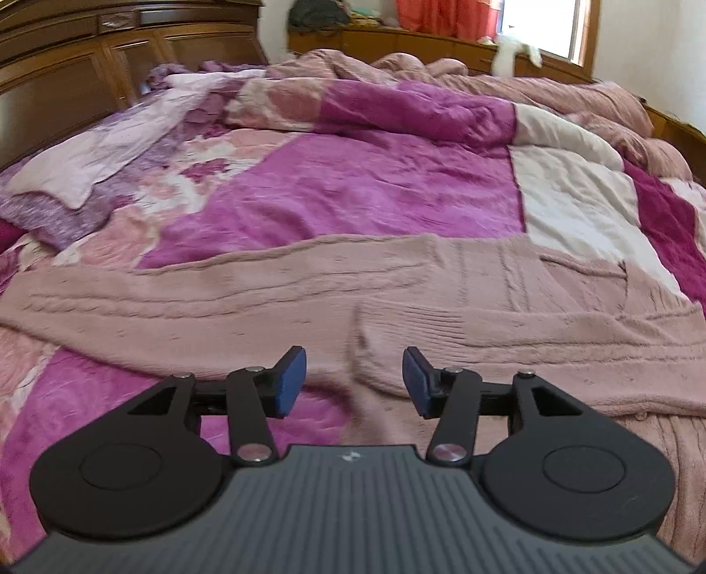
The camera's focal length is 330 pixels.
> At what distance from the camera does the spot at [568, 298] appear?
28.5 cm.
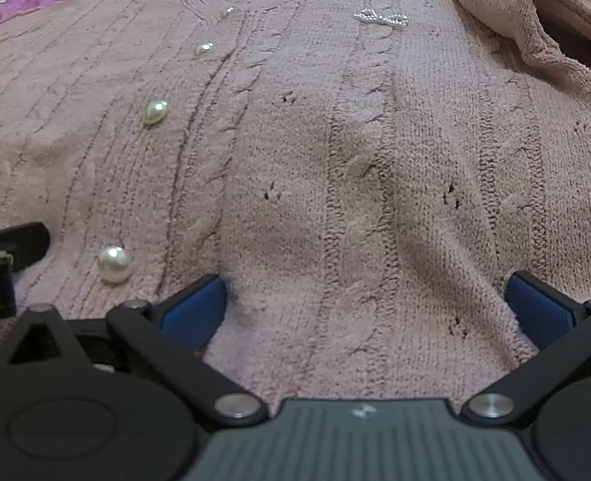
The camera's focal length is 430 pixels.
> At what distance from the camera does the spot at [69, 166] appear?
19.0 cm.
